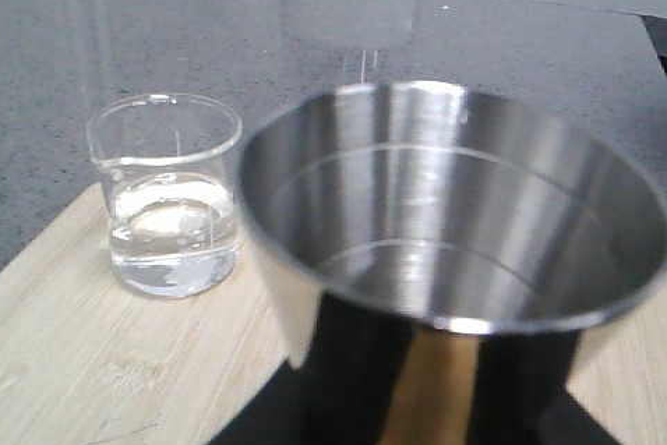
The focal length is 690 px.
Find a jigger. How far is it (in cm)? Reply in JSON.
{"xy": [447, 230], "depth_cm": 10.5}
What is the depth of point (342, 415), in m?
0.075
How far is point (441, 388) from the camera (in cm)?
6.4
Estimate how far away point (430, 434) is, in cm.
7.2
